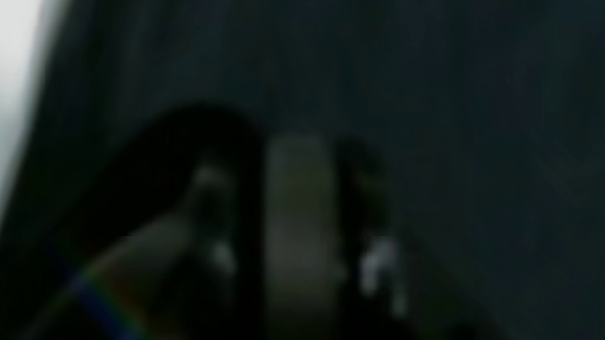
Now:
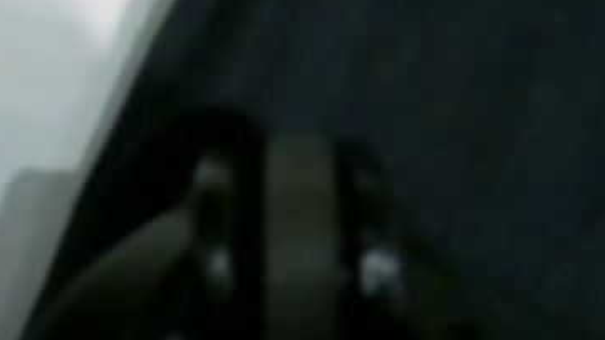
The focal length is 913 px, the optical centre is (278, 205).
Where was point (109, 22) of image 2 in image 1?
out of view
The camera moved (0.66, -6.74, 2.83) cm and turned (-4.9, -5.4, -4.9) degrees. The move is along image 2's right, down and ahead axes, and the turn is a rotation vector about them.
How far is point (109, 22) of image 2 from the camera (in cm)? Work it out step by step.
Same point in image 1: out of view, so can't triangulate
Depth by eye ≈ 16.6 cm
